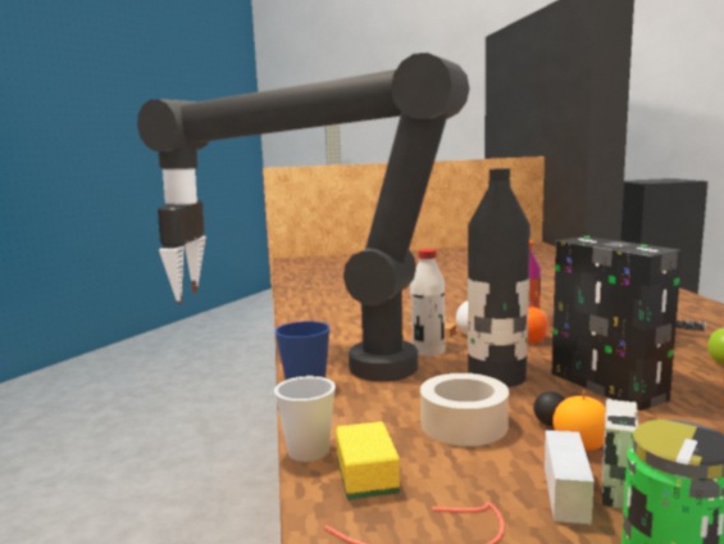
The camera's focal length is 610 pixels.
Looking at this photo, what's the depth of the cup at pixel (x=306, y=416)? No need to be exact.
67 centimeters.
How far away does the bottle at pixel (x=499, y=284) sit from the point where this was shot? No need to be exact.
85 centimeters.
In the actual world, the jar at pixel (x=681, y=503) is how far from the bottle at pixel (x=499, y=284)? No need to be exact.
42 centimeters.
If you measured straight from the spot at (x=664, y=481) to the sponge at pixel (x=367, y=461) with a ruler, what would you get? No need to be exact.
27 centimeters.
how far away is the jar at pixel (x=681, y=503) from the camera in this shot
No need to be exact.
46 centimeters.
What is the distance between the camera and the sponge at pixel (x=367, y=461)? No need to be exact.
61 centimeters.
